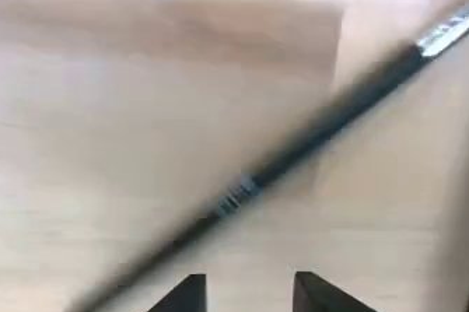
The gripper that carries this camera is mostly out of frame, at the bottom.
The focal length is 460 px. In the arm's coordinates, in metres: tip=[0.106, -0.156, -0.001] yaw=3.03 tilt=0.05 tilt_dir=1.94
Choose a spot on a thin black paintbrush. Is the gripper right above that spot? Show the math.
Thin black paintbrush: pixel (388, 77)
Spot straight below the gripper: (255, 277)
Error right in the picture ≈ 0.027 m
Error up in the picture ≈ 0.050 m
Picture right, in the arm's axes = (cos(yaw), sin(yaw)) = (cos(3.03), sin(3.03)) = (-0.994, 0.111)
Picture up, in the arm's axes = (-sin(yaw), cos(yaw)) = (-0.111, -0.994)
Move = error right × picture right + error up × picture up = 0.027 × (-0.994, 0.111) + 0.050 × (-0.111, -0.994) = (-0.032, -0.047) m
Goal = tip + move = (0.106, -0.156) + (-0.032, -0.047) = (0.074, -0.203) m
Length of the move = √((-0.032)² + (-0.047)²) = 0.057 m
Lined up (within 0.02 m)? 0.057 ≥ 0.02, so no
